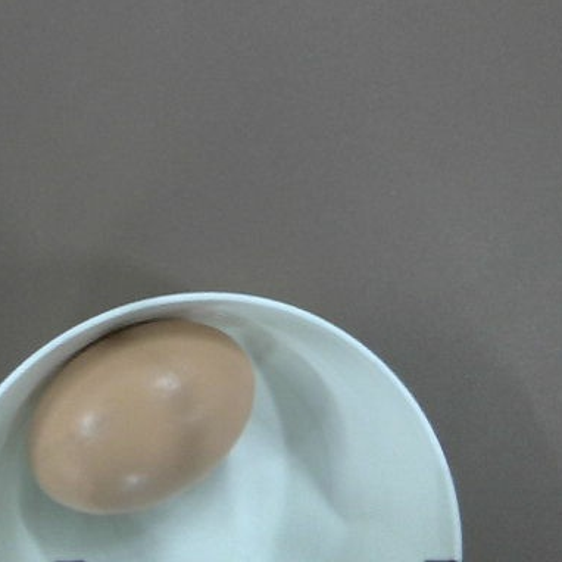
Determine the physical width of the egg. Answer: Approximately 0.039 meters
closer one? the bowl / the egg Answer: The egg
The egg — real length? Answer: Approximately 0.056 meters
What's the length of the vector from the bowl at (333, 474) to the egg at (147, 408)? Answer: Approximately 0.060 meters
